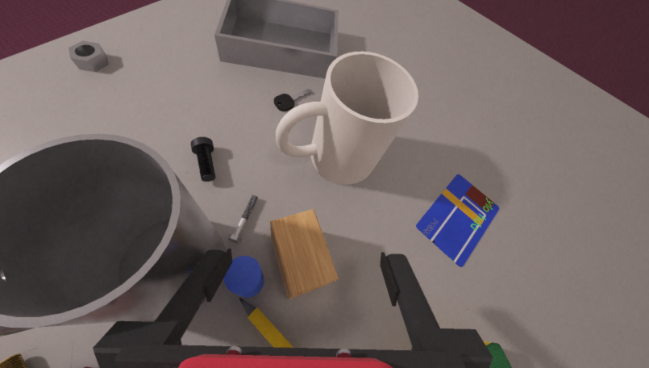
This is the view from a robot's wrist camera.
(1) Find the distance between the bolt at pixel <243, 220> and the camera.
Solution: Somewhere near 218 millimeters.
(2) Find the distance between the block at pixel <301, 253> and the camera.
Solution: Somewhere near 172 millimeters.
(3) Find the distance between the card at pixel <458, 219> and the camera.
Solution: Somewhere near 260 millimeters.
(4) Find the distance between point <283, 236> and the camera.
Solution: Somewhere near 175 millimeters.
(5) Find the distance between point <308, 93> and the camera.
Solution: Somewhere near 297 millimeters.
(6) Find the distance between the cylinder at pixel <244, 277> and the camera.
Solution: Somewhere near 166 millimeters.
